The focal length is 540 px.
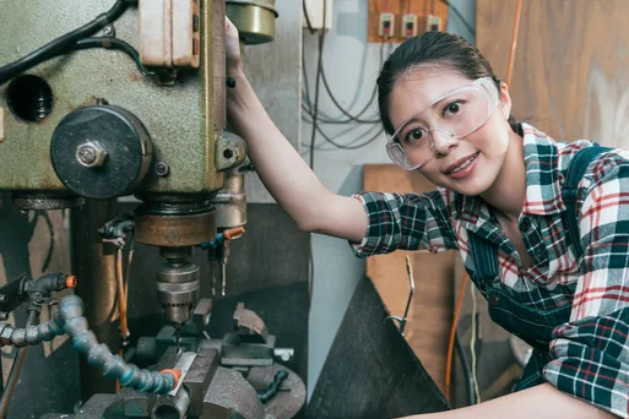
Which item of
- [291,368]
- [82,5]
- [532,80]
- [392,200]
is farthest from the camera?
[532,80]

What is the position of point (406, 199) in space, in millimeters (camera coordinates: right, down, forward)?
(227, -26, 1337)

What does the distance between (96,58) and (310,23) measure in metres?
1.45

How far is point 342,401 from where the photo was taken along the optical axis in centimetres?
141

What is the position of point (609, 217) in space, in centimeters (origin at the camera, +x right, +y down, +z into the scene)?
(46, 1, 84)

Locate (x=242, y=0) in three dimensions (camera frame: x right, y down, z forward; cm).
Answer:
(-16, -47, 121)

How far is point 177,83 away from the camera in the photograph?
27.5 inches

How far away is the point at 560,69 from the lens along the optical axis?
2.08 meters

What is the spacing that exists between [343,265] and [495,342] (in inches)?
26.9

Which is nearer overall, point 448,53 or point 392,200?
point 448,53

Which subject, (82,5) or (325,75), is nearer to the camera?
(82,5)

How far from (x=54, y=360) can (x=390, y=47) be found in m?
1.63

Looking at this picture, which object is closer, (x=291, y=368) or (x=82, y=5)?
(x=82, y=5)

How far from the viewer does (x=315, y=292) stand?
2.31 metres

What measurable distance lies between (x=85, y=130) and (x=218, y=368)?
0.42 m

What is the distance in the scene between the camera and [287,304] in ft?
5.64

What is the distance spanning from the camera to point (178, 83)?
70 centimetres

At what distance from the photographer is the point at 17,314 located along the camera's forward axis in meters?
1.24

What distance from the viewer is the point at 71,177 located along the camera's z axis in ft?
2.16

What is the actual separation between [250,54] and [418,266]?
1.06 metres

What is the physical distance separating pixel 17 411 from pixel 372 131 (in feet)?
5.15

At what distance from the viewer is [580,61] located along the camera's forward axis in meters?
2.08

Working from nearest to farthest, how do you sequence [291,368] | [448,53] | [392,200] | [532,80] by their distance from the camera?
[448,53] < [392,200] < [291,368] < [532,80]
